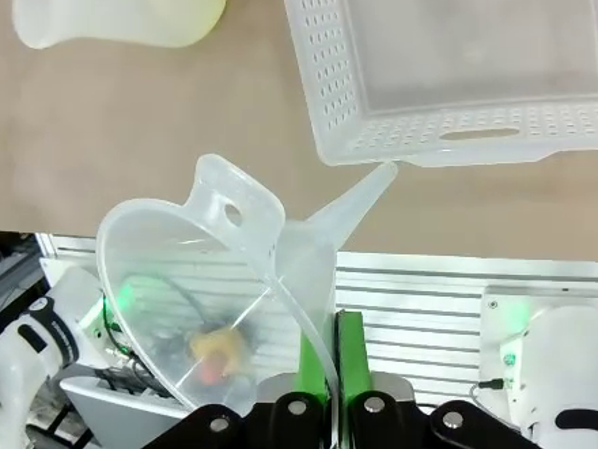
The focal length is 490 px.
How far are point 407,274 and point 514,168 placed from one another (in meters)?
0.266

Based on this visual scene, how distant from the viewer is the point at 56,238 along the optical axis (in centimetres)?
83.6

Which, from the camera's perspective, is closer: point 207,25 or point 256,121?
point 207,25

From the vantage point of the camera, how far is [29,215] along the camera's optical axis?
24.85 inches

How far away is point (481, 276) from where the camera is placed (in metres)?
0.555

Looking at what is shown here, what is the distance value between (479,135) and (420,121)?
57 mm

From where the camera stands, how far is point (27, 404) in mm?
679

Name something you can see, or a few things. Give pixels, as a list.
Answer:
- clear plastic funnel [219, 294]

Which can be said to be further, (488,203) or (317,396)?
(488,203)

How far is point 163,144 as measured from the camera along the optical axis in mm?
477

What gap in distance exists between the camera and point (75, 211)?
22.89 inches

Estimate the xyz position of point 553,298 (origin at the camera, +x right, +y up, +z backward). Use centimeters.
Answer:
(29.9, -8.8, -52.2)

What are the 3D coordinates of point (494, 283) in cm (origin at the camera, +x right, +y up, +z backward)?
(23.2, -7.1, -55.3)

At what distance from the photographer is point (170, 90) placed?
44.3 cm

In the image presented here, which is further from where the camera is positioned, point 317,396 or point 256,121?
point 256,121

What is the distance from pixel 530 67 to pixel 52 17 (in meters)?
0.322

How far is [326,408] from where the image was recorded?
0.113m

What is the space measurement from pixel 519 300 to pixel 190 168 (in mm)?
401
